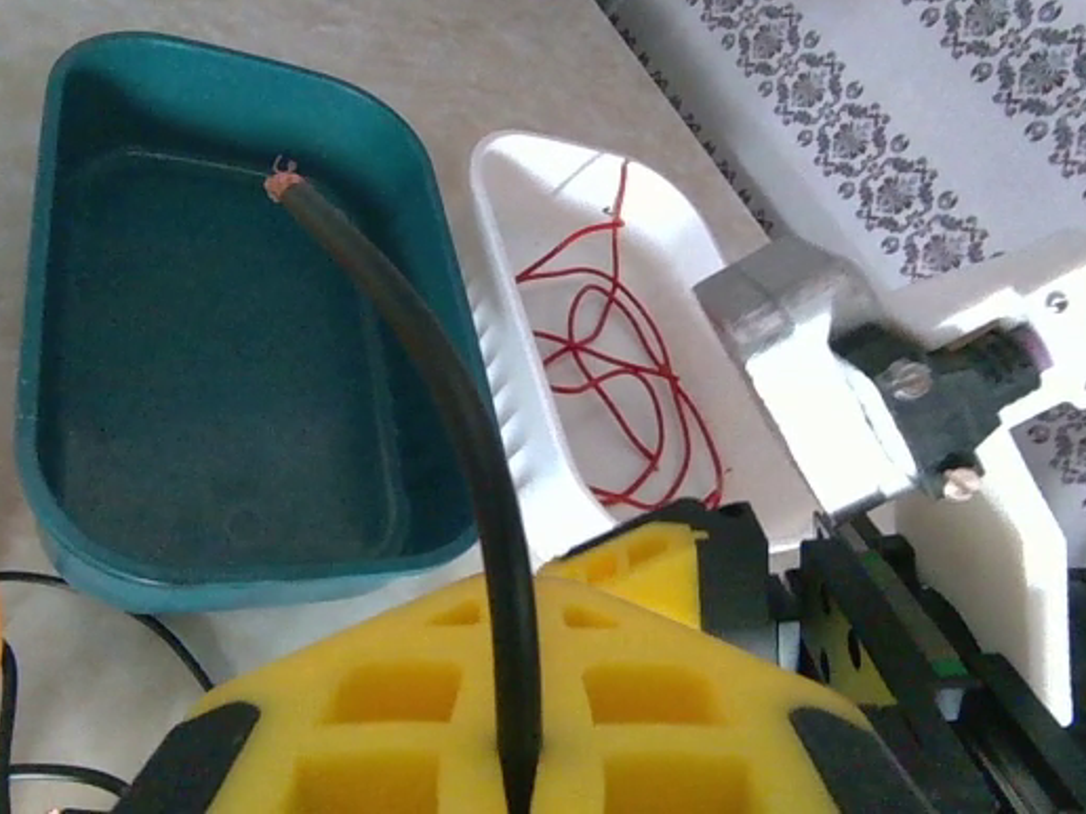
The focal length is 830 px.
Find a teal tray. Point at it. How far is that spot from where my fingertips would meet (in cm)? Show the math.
Where the fingertips would meet: at (521, 618), depth ≈ 9.4 cm
Teal tray: at (230, 444), depth ≈ 33.2 cm
Ahead = object depth - fingertip depth = 33.2 - 9.4 = 23.8 cm
Right of the fingertips ≈ -11.5 cm
Down from the fingertips ≈ 1.7 cm
Total distance = √(ahead² + right² + down²) = √(23.8² + (-11.5)² + 1.7²) = 26.5 cm
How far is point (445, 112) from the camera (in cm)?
54.4
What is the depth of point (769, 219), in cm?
74.9
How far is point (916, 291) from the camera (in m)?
0.13
